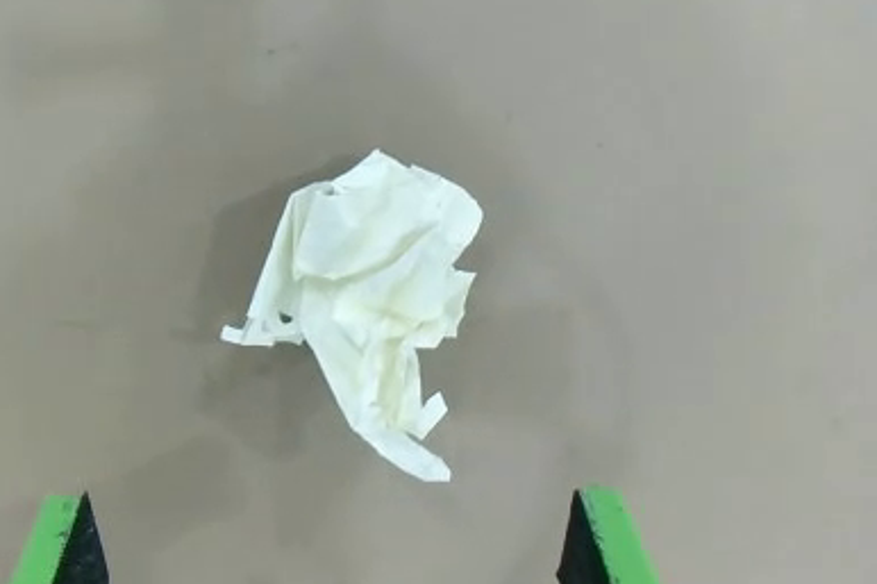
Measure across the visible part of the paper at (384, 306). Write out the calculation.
True span ~ 5.6 cm
Opposite edges: (336, 403), (448, 180)
Span in the image = sqrt((448 - 336)**2 + (403 - 180)**2) = 250 px
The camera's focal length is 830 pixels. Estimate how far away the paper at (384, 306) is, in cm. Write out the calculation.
Depth = focal length * true span / span in the image = 830 * 5.6 / 250 = 18.6 cm
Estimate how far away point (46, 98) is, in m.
0.183
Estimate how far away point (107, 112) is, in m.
0.186
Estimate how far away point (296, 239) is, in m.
0.185
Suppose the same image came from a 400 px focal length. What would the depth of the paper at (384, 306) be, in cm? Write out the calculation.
Depth = focal length * true span / span in the image = 400 * 5.6 / 250 = 9.0 cm
